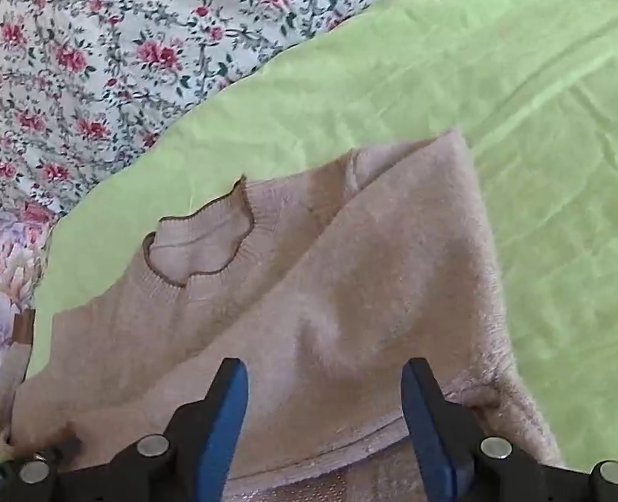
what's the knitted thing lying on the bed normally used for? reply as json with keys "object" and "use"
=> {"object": "sweater", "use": "worn on the upper body for warmth"}
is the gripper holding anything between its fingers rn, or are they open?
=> open, no clear grasp
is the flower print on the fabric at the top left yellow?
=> no, it's pinkish red
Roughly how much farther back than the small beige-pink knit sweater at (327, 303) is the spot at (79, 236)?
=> 325 mm
